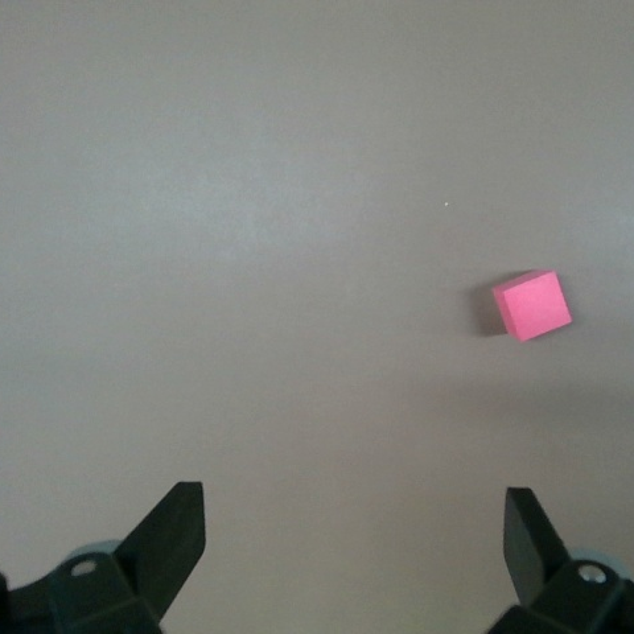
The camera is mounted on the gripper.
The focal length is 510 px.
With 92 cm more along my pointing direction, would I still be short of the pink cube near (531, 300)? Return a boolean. False
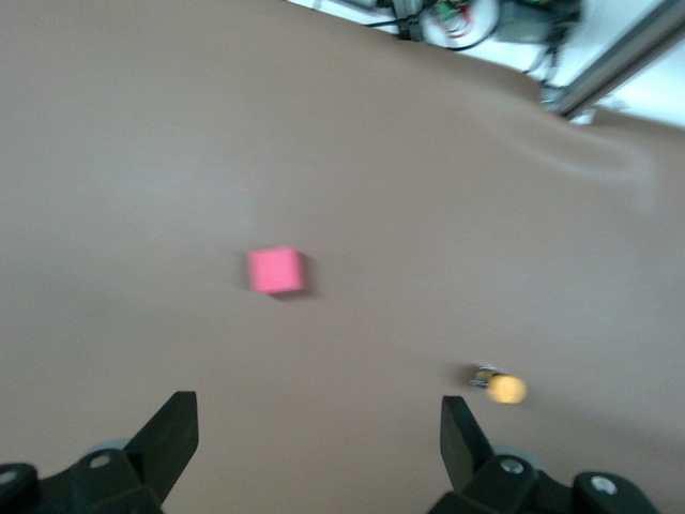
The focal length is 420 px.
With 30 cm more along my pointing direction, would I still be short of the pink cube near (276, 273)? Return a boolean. True
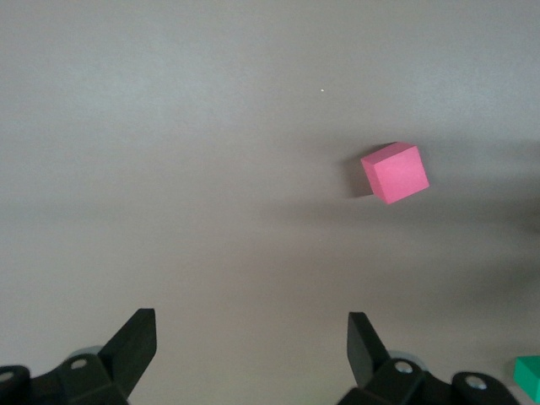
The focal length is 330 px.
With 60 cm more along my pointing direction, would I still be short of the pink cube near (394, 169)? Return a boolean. False
